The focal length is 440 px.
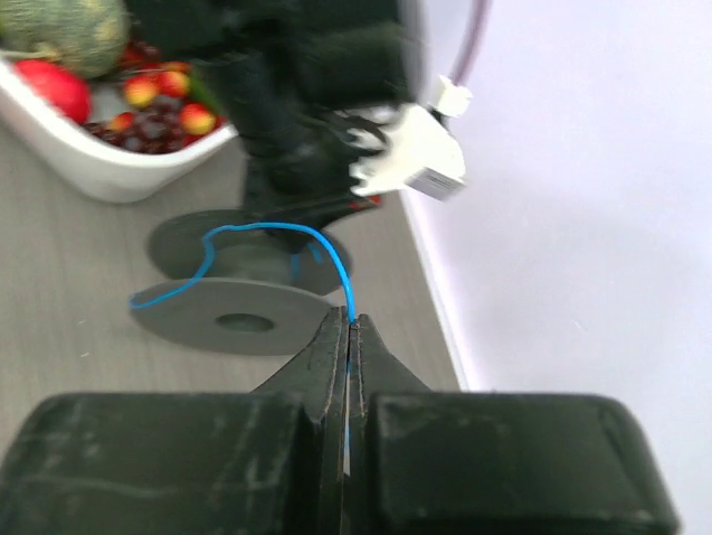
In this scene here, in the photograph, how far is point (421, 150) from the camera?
0.275 metres

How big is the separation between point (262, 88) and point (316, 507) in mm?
211

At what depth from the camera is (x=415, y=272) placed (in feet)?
2.519

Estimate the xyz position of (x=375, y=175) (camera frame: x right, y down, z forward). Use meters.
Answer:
(0.013, -0.061, 0.291)

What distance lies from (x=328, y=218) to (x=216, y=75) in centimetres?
14.1

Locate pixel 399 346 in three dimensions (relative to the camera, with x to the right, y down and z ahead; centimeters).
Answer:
(6.9, 12.5, 69.5)

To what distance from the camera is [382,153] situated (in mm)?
292

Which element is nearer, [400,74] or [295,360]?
[295,360]

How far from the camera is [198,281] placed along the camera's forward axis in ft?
1.096

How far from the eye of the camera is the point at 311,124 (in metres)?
0.264

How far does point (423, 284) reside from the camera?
770 mm

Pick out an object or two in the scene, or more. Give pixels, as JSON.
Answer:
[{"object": "blue cable", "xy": [277, 225]}, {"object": "spool", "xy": [238, 313]}]

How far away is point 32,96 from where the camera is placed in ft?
1.180

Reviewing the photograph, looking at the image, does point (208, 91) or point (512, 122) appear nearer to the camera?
point (208, 91)

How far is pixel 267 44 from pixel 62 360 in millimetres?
396

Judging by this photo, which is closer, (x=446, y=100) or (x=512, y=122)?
(x=446, y=100)

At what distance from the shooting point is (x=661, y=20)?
1.673 ft
